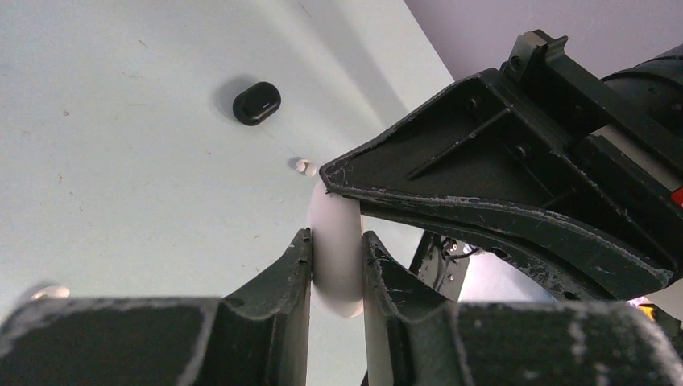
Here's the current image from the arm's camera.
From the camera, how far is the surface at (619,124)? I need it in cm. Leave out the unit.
12
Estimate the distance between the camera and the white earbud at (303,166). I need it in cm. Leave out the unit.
45
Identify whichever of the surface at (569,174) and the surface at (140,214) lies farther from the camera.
surface at (140,214)
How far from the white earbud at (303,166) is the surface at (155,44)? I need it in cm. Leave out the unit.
21
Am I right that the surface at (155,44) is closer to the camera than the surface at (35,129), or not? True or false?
False
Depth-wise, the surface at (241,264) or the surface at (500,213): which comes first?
surface at (500,213)
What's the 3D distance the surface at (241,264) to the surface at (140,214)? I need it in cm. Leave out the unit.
11
